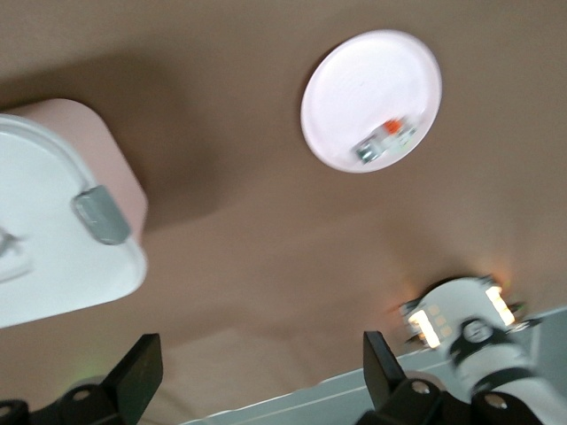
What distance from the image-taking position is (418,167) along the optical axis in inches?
20.86

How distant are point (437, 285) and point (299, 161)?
411mm

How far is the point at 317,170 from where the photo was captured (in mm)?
517

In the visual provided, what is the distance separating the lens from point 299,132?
47.9 centimetres

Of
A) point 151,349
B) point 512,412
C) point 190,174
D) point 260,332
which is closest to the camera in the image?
point 512,412

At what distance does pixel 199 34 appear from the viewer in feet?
1.308

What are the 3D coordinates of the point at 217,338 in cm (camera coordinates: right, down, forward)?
(-14.6, 26.8, 73.3)

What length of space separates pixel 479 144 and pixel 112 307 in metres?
0.697

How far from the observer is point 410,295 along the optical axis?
705mm

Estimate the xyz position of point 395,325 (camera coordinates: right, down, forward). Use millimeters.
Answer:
(245, 248, 760)

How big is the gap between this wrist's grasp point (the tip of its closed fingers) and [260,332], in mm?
604

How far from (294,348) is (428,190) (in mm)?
461

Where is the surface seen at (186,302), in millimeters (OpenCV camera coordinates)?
(-191, 171, 661)

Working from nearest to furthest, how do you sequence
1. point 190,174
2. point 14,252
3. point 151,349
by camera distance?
point 151,349 → point 14,252 → point 190,174

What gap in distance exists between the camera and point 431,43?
16.80 inches

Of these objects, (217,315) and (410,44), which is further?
(217,315)

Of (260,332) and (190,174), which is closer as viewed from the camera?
(190,174)

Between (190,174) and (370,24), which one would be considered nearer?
(370,24)

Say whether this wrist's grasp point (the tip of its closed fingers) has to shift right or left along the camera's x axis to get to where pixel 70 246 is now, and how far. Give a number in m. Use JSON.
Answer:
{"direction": "left", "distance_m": 0.217}

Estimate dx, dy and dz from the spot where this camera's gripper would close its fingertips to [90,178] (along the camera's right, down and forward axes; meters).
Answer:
(-0.179, -0.094, 0.167)

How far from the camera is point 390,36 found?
0.410 metres

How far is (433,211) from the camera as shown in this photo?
58.3cm

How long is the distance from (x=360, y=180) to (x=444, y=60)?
196 mm

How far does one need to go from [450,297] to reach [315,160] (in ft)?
1.324

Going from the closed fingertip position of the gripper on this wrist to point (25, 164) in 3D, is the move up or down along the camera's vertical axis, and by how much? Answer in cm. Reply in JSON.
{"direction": "up", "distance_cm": 10.4}

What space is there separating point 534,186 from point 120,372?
664 millimetres

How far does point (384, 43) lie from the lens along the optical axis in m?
0.416
